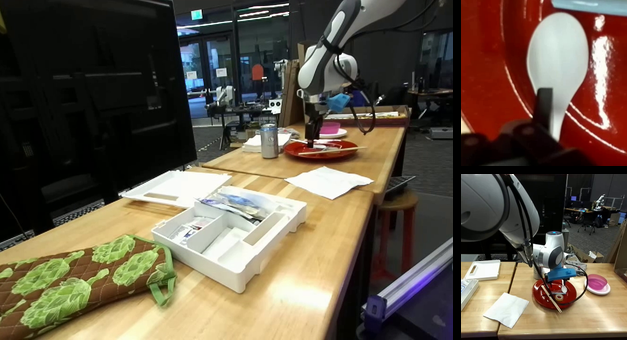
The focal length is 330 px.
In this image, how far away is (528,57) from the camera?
0.179 meters

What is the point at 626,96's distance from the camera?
0.607ft

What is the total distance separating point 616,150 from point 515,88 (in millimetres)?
74

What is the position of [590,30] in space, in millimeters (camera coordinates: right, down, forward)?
(25, -28, 172)

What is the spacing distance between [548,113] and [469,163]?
0.140 ft

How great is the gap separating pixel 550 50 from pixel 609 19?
3.5 cm

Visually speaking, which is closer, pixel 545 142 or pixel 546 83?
pixel 545 142

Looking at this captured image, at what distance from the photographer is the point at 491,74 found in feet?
0.604

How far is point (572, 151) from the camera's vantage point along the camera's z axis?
0.099m

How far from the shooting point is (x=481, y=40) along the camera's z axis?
0.175m

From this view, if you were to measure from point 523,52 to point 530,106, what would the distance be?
0.111 ft

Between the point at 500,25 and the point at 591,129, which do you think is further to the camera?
the point at 591,129

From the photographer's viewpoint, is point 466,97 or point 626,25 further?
point 466,97

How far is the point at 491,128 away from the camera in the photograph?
19.6 cm

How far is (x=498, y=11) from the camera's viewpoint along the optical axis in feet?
0.555

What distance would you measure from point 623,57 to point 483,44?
7.6cm

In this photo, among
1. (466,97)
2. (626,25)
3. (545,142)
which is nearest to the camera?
(545,142)

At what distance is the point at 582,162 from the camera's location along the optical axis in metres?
0.094

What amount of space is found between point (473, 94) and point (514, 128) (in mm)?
73

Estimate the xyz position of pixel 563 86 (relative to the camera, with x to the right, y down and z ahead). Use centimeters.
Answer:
(1.1, 0.2, 18.3)

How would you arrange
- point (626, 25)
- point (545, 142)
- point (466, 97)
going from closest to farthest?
point (545, 142) → point (626, 25) → point (466, 97)

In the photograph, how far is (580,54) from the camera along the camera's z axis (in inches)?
6.92

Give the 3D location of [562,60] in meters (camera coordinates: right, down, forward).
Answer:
(0.010, -0.012, 0.178)
